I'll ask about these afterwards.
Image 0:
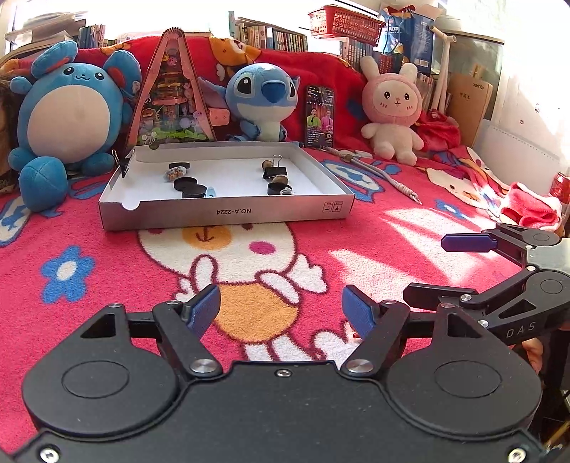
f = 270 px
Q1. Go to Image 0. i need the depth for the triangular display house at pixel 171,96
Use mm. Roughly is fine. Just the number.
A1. 396

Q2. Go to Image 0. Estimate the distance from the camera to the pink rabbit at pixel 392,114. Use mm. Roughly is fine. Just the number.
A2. 596

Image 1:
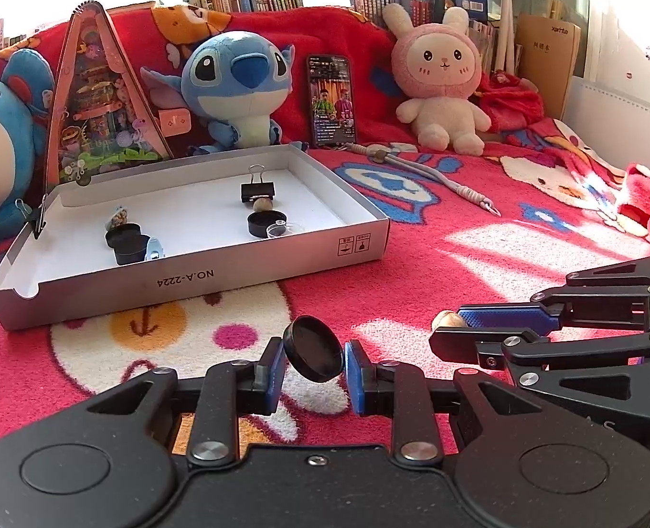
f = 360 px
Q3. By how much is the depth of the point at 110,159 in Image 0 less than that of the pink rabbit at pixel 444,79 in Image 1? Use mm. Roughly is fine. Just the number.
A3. 154

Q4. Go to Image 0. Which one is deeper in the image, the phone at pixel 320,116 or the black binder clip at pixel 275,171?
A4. phone

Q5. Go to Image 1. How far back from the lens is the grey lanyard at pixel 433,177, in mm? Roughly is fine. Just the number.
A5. 435

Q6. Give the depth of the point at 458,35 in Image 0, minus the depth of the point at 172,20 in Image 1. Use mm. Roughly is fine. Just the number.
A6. 221

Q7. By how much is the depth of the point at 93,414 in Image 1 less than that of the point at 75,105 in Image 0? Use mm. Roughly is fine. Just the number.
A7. 213

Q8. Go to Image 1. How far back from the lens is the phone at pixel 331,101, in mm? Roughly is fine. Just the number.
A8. 537

